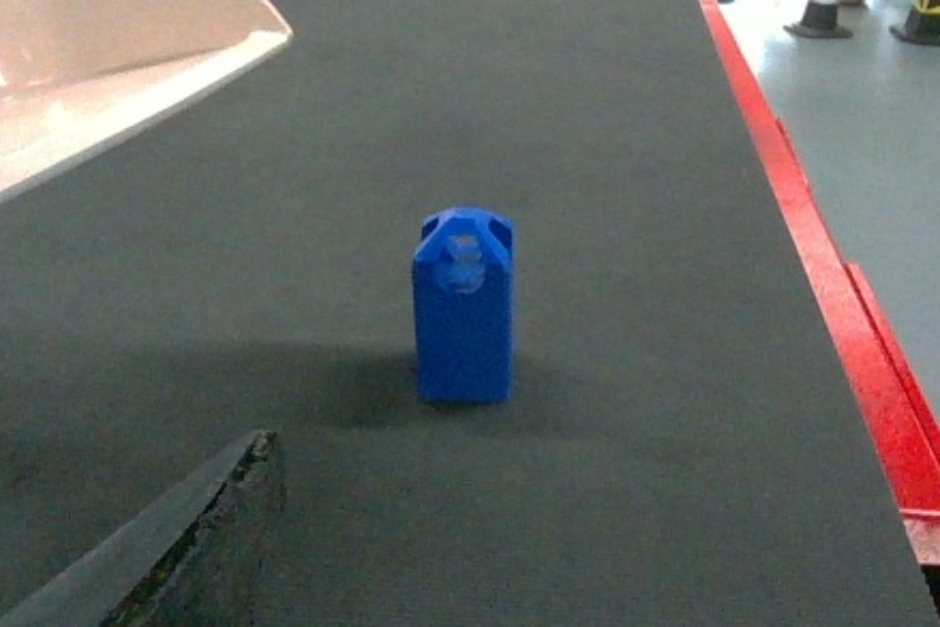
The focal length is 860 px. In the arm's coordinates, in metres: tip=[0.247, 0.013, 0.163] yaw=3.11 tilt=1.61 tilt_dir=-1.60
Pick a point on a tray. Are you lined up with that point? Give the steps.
Tray: pixel (24, 82)
Where the gripper would land, going straight down: below the picture
Gap right in the picture ≈ -0.268 m
Gap up in the picture ≈ 0.316 m
Picture right, in the arm's axes = (cos(yaw), sin(yaw)) = (cos(3.11), sin(3.11)) = (-1.000, 0.032)
Picture up, in the arm's axes = (-sin(yaw), cos(yaw)) = (-0.032, -1.000)
Move = gap right · picture right + gap up · picture up = -0.268 · (-1.000, 0.032) + 0.316 · (-0.032, -1.000) = (0.258, -0.325) m
Target = tip + move = (0.247, 0.013) + (0.258, -0.325) = (0.505, -0.312) m
Distance to move = √(0.258² + (-0.325)²) = 0.415 m
Lined up (within 0.02 m)? 0.415 ≥ 0.02, so no
